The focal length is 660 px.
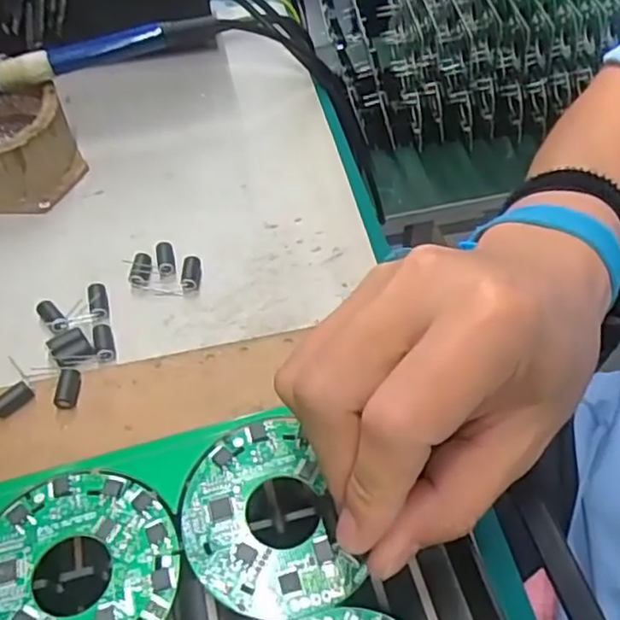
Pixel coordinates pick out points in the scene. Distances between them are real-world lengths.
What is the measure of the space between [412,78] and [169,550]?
68.3cm

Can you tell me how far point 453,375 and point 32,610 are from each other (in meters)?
0.152

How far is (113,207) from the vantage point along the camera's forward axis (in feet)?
1.238

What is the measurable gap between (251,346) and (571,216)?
0.152m

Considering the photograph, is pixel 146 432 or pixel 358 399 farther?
pixel 146 432

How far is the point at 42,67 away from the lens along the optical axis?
370 mm

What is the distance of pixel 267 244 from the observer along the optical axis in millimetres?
359

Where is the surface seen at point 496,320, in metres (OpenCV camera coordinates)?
(0.051, 0.003, 0.181)

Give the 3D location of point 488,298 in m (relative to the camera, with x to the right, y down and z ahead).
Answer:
(0.050, -0.003, 0.184)

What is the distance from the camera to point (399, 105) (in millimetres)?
885

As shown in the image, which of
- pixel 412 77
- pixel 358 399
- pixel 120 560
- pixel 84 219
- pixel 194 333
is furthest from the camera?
pixel 412 77

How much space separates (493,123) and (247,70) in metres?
0.436

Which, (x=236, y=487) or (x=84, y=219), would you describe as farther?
(x=84, y=219)

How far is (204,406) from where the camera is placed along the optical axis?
0.296m

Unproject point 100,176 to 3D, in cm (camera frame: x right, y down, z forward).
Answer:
(-12.5, -7.9, 39.3)

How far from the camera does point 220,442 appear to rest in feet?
0.803

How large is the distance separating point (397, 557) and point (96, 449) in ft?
0.483

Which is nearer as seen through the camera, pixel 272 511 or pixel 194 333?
pixel 272 511

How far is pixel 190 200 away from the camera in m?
0.387

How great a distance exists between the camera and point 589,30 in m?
0.759

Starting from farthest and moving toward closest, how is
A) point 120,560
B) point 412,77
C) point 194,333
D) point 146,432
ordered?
point 412,77
point 194,333
point 146,432
point 120,560

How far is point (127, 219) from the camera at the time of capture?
37.2 cm

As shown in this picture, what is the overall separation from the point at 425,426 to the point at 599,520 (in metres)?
0.215
